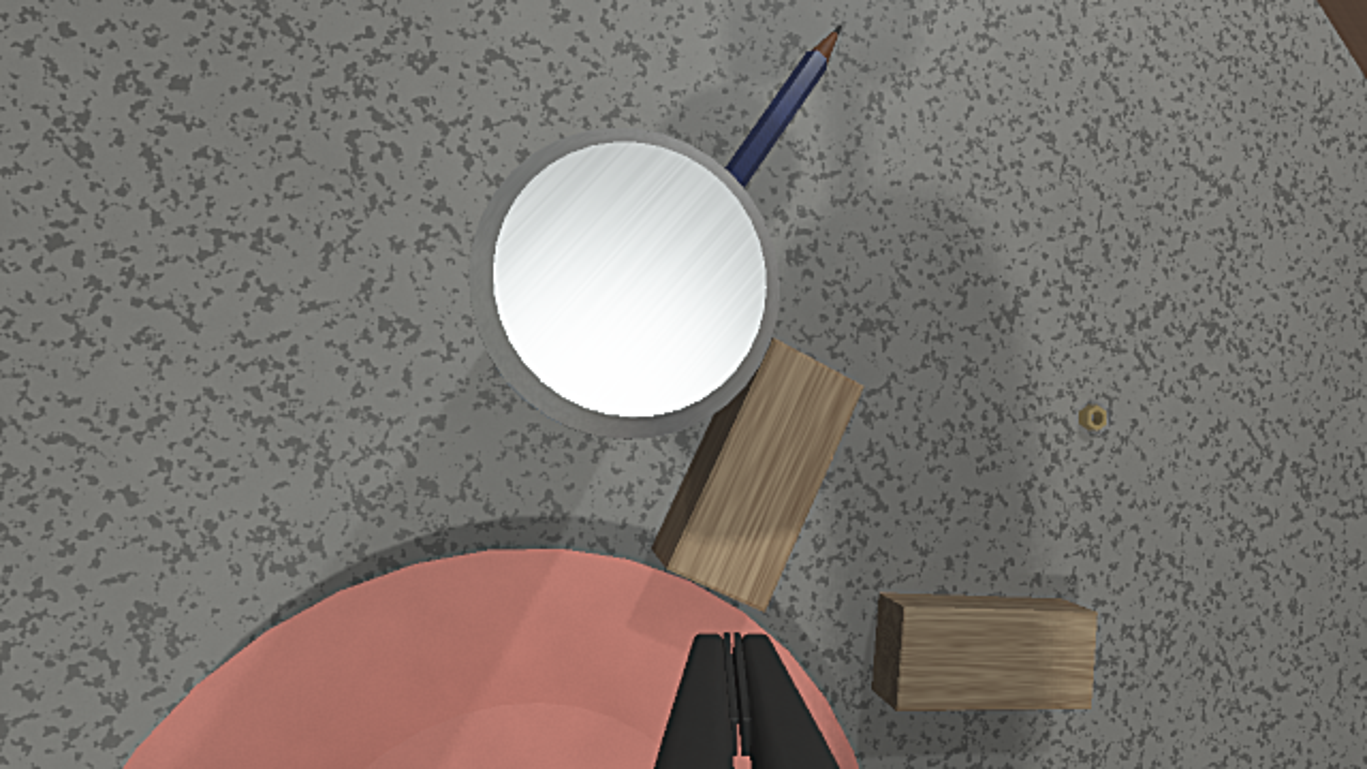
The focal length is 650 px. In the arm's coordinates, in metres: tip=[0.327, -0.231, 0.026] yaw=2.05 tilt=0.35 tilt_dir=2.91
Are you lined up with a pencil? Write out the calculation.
Pencil: pixel (780, 110)
Spot straight below the gripper: (661, 559)
Error right in the picture ≈ 0.043 m
Error up in the picture ≈ 0.169 m
Picture right, in the arm's axes = (cos(yaw), sin(yaw)) = (cos(2.05), sin(2.05)) = (-0.461, 0.887)
Picture up, in the arm's axes = (-sin(yaw), cos(yaw)) = (-0.887, -0.461)
Move = error right × picture right + error up × picture up = 0.043 × (-0.461, 0.887) + 0.169 × (-0.887, -0.461) = (-0.170, -0.040) m
Target = tip + move = (0.327, -0.231) + (-0.170, -0.040) = (0.157, -0.271) m
Distance to move = √((-0.170)² + (-0.040)²) = 0.175 m
Lined up (within 0.02 m)? 0.175 ≥ 0.02, so no
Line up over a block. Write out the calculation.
Block: pixel (757, 477)
Spot straight below the gripper: (661, 559)
Error right in the picture ≈ 0.026 m
Error up in the picture ≈ 0.034 m
Picture right, in the arm's axes = (cos(yaw), sin(yaw)) = (cos(2.05), sin(2.05)) = (-0.461, 0.887)
Picture up, in the arm's axes = (-sin(yaw), cos(yaw)) = (-0.887, -0.461)
Move = error right × picture right + error up × picture up = 0.026 × (-0.461, 0.887) + 0.034 × (-0.887, -0.461) = (-0.042, 0.007) m
Target = tip + move = (0.327, -0.231) + (-0.042, 0.007) = (0.285, -0.224) m
Distance to move = √((-0.042)² + 0.007²) = 0.043 m
Lined up already (within 0.02 m)? 0.043 ≥ 0.02, so no
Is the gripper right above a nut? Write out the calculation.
Nut: pixel (1096, 421)
Spot straight below the gripper: (661, 559)
Error right in the picture ≈ 0.192 m
Error up in the picture ≈ 0.050 m
Picture right, in the arm's axes = (cos(yaw), sin(yaw)) = (cos(2.05), sin(2.05)) = (-0.461, 0.887)
Picture up, in the arm's axes = (-sin(yaw), cos(yaw)) = (-0.887, -0.461)
Move = error right × picture right + error up × picture up = 0.192 × (-0.461, 0.887) + 0.050 × (-0.887, -0.461) = (-0.133, 0.147) m
Target = tip + move = (0.327, -0.231) + (-0.133, 0.147) = (0.194, -0.084) m
Distance to move = √((-0.133)² + 0.147²) = 0.198 m
Lined up (within 0.02 m)? 0.198 ≥ 0.02, so no
